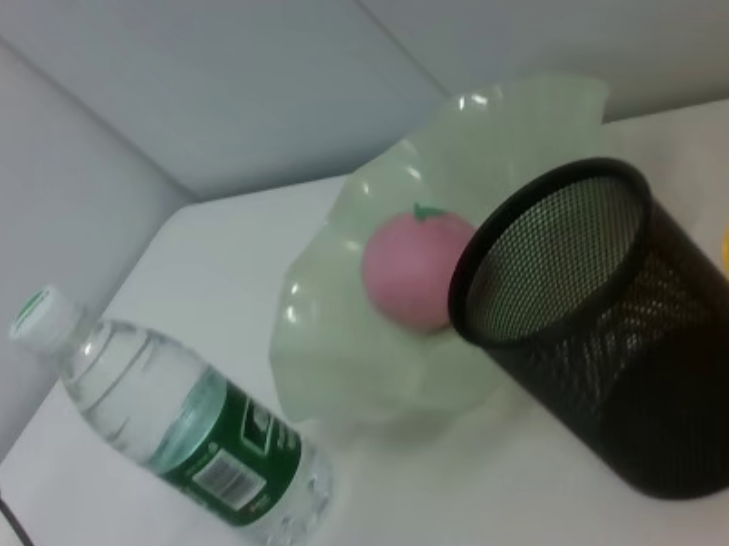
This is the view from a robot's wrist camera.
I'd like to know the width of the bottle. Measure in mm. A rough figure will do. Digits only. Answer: 58
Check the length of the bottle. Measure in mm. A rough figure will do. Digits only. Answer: 183
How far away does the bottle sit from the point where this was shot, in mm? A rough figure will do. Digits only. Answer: 514
